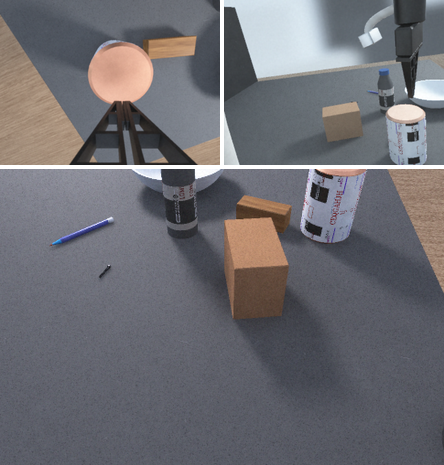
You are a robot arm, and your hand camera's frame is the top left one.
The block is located 0.152 m from the end effector's fingertips.
